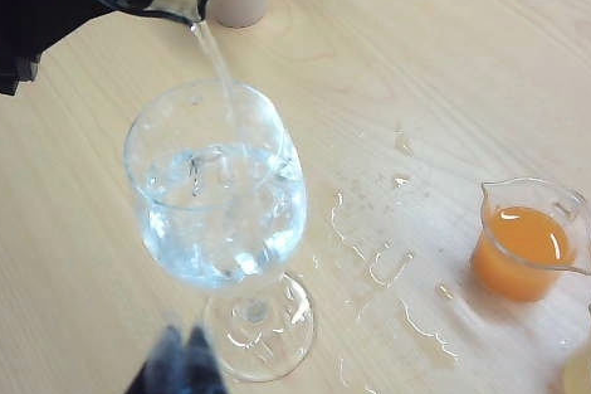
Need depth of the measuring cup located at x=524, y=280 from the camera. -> 34.1 centimeters
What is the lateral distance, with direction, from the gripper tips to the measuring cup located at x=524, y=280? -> right 17.4 centimeters
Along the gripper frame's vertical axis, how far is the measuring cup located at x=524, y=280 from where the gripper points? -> down 18.0 centimeters
